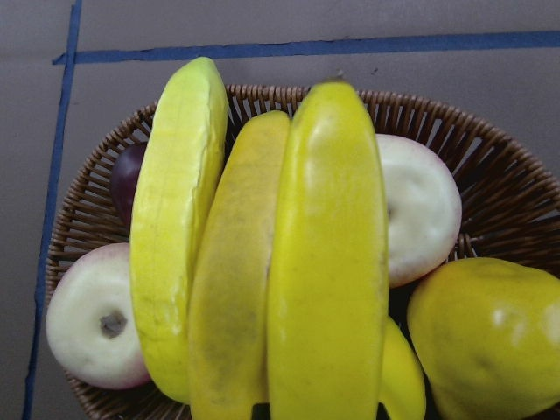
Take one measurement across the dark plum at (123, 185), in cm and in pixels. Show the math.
Physical span ≈ 4.3 cm
Edges: (118, 213), (131, 144)
Span in the image = √((131 − 118)² + (213 − 144)²) = 70 px
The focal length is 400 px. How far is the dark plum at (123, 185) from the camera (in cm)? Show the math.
Depth = focal length × physical span ÷ span in the image = 400 × 4.3 ÷ 70 = 24.6 cm
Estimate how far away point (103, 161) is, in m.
0.267
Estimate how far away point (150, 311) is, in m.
0.181
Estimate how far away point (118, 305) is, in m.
0.209
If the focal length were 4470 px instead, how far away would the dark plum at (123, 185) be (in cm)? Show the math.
Depth = focal length × physical span ÷ span in the image = 4470 × 4.3 ÷ 70 = 274.6 cm
